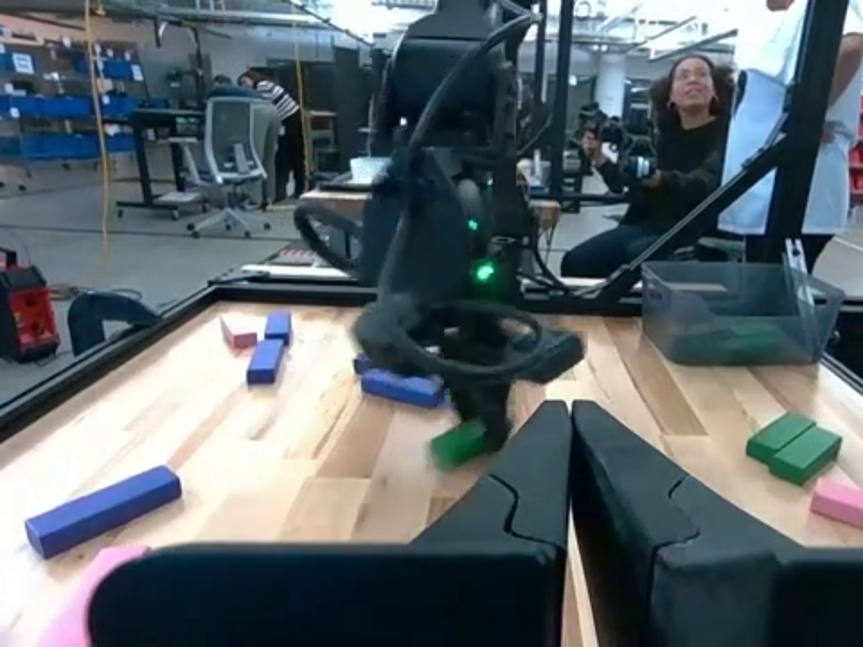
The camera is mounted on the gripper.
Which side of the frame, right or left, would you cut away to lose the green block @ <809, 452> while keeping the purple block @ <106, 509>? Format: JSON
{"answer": "right"}
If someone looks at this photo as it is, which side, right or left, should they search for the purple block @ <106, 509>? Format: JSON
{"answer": "left"}
